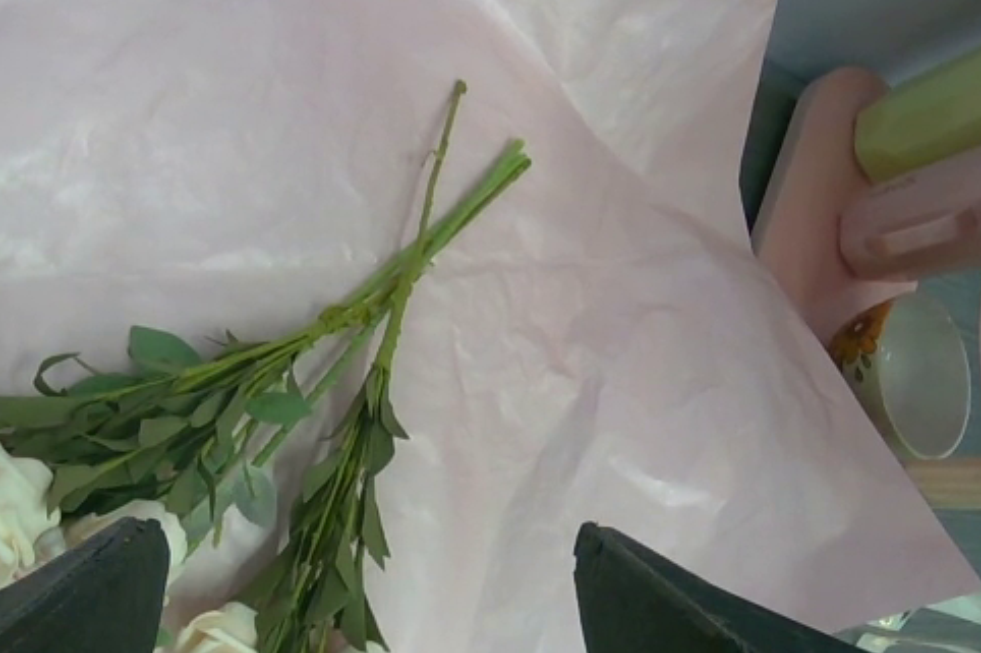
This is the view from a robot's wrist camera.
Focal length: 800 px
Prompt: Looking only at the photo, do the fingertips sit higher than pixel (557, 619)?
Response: Yep

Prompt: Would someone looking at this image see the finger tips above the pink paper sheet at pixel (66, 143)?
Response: Nope

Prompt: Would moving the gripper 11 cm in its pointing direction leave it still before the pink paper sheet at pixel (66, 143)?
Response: Yep

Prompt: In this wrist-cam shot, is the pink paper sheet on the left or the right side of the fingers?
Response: left

